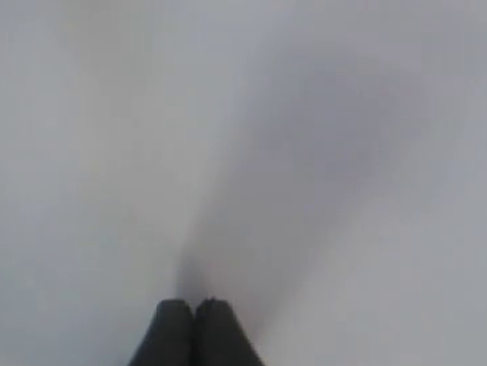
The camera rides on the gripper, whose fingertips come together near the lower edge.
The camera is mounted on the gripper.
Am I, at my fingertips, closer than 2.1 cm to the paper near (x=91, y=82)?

no

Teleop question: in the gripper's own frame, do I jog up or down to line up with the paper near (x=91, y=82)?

up

